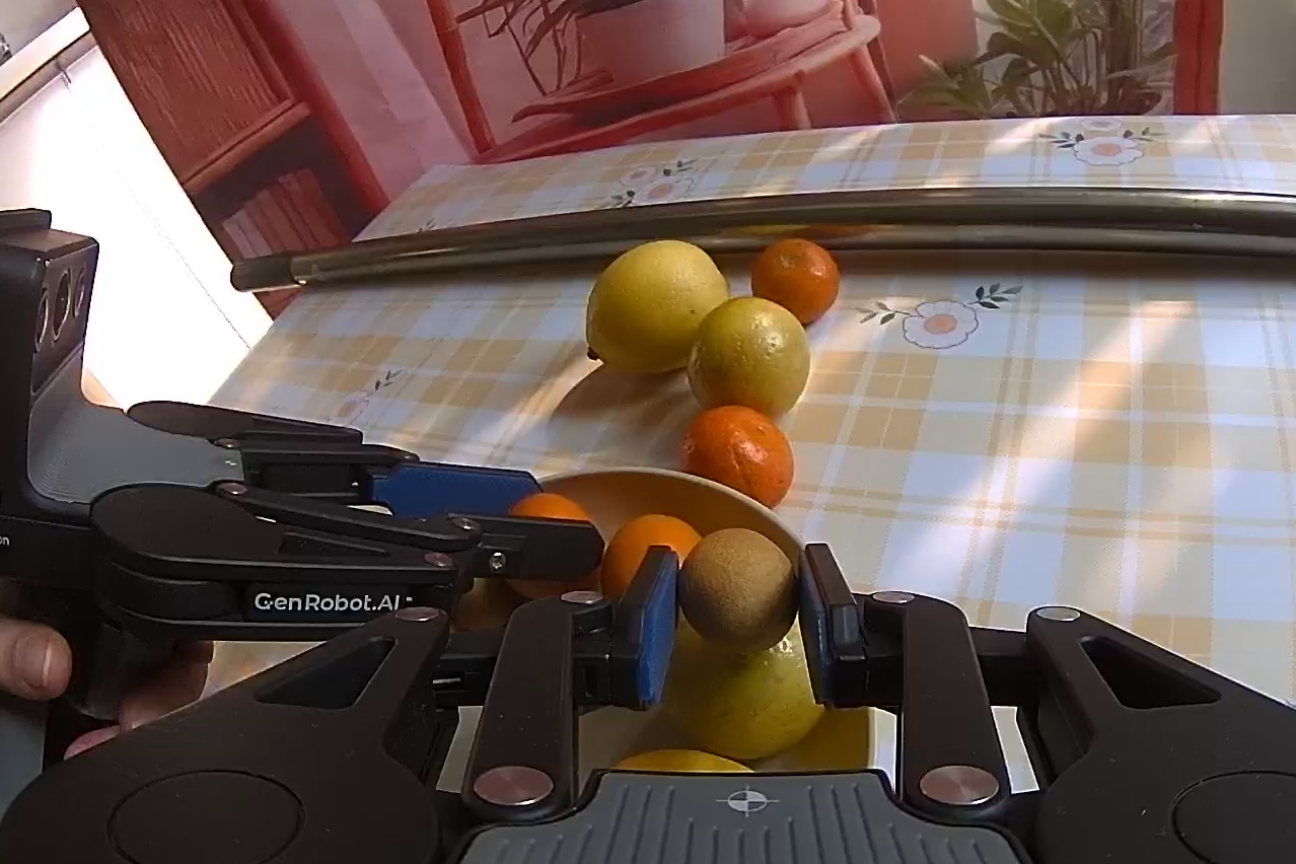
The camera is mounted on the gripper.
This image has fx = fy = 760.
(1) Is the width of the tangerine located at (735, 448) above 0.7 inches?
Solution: Yes
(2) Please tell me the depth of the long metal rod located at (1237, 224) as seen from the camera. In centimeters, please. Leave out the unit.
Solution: 25.6
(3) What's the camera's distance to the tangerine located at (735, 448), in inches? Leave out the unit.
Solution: 9.6
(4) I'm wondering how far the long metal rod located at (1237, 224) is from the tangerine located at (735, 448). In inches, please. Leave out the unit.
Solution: 8.8
